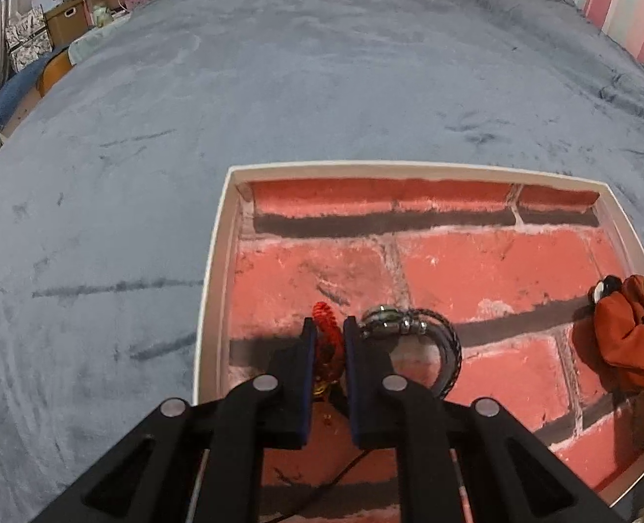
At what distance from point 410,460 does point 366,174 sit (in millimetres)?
163

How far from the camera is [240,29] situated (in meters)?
0.411

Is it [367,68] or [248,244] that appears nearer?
[248,244]

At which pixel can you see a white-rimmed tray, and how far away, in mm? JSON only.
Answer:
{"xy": [214, 277], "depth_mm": 140}

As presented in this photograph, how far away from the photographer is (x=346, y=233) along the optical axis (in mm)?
188

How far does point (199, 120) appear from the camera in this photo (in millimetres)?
254

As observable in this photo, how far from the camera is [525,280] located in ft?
0.563

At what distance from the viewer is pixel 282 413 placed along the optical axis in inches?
2.69

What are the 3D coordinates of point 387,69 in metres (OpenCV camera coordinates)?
(0.081, -0.237, 0.314)

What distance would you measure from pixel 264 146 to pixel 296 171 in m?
0.075

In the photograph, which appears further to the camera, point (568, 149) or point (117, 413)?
point (568, 149)

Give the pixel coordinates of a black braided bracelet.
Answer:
[445, 346]

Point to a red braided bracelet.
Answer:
(327, 326)

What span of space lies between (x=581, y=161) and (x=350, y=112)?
0.293 m

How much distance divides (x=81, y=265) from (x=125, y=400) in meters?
0.108

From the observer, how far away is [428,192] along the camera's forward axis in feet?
0.639

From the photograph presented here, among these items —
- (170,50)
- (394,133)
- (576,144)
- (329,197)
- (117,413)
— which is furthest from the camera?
(170,50)

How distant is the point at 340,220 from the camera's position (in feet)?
0.633

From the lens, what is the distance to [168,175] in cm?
21.4

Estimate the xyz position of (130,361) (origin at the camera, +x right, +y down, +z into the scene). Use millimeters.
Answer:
(-109, 59, 141)
